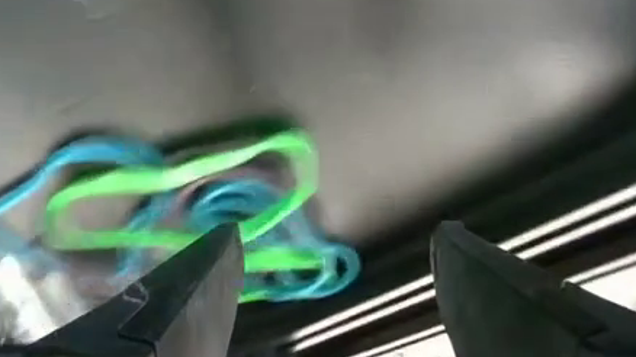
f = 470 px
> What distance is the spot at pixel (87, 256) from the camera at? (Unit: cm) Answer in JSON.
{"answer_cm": 17.2}
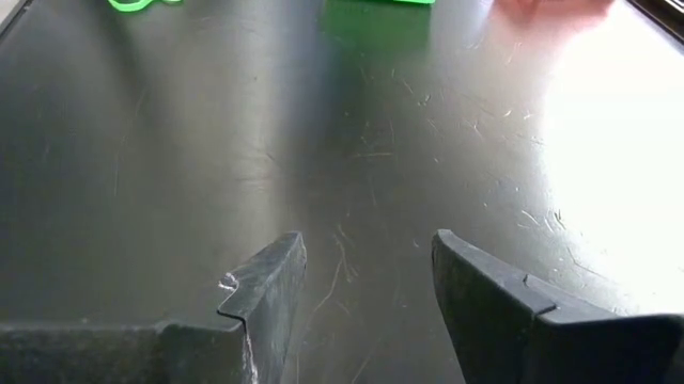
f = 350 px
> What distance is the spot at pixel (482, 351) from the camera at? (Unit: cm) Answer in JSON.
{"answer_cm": 7.5}
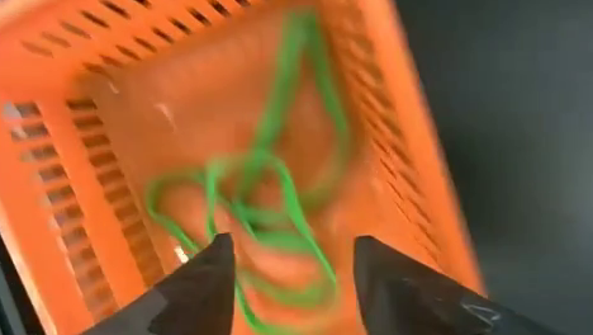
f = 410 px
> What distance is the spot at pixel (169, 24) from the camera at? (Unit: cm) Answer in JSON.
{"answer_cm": 13.4}
